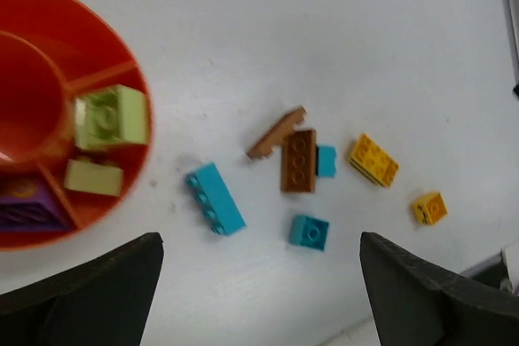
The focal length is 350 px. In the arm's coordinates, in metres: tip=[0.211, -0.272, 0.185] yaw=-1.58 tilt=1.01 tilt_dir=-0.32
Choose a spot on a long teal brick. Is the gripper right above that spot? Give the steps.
Long teal brick: at (215, 198)
Where the gripper would land: (179, 229)
Error right in the image ≈ 0.024 m
Error up in the image ≈ 0.026 m
Image right, in the arm's axes = (cos(yaw), sin(yaw)) = (cos(-1.58), sin(-1.58)) = (-0.009, -1.000)
Image up, in the arm's axes = (-sin(yaw), cos(yaw)) = (1.000, -0.009)
Move = error right * image right + error up * image up = 0.024 * (-0.009, -1.000) + 0.026 * (1.000, -0.009) = (0.026, -0.024) m
New position = tip + move = (0.211, -0.272) + (0.026, -0.024) = (0.237, -0.296) m
Length of the move = sqrt(0.026^2 + (-0.024)^2) = 0.035 m
Lined up (within 0.02 m)? 0.035 >= 0.02, so no
